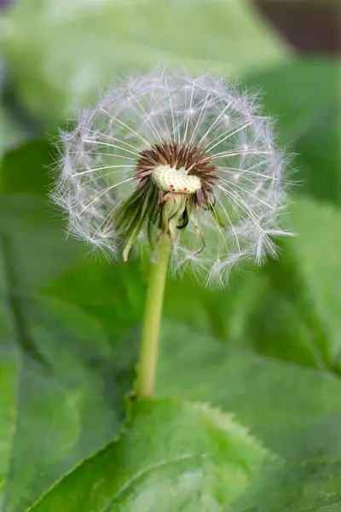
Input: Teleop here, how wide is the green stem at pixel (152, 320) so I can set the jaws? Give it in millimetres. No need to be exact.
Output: 3
